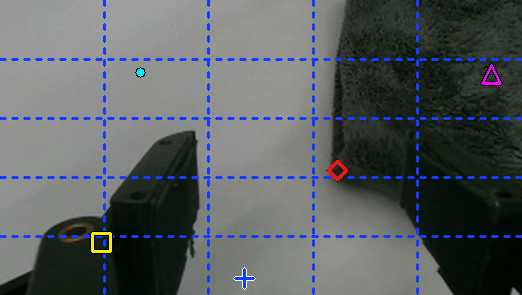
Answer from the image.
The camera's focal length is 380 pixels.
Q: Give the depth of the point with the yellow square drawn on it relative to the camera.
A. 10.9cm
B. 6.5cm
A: B
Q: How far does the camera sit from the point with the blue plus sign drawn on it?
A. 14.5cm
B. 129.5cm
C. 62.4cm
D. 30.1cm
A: A
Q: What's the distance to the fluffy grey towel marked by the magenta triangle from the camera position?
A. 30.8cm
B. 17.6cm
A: B
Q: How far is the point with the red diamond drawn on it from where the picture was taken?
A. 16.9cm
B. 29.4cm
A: A
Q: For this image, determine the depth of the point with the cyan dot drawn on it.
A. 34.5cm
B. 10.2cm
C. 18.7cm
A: C
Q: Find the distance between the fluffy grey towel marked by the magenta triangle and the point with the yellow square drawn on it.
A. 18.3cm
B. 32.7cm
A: A
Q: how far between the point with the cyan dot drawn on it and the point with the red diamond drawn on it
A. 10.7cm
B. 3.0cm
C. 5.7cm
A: A
